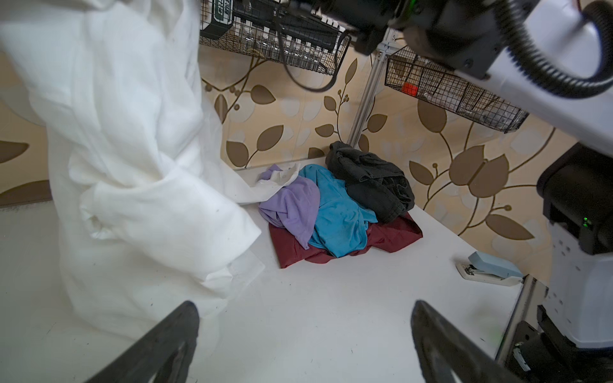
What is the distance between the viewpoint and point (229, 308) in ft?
1.177

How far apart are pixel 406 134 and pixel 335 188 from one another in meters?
0.418

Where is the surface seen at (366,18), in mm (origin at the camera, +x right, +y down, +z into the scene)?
(49, -131, 173)

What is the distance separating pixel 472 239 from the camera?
697 millimetres

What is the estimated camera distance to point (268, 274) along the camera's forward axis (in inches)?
16.63

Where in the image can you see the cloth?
[133,166]

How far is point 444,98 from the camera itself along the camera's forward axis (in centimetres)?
57.0

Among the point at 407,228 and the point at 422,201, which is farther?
the point at 422,201

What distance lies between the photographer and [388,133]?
0.873 metres

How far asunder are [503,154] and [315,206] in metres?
0.561

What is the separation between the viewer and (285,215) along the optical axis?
0.498 metres

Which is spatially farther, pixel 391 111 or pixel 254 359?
pixel 391 111

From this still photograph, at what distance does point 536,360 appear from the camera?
1.234 ft

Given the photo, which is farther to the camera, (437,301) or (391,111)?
(391,111)

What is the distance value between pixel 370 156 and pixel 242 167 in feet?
1.402

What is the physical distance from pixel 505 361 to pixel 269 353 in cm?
43.3

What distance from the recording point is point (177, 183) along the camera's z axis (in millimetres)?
145

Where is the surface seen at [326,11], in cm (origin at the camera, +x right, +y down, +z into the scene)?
(1.7, -13.6, 17.3)
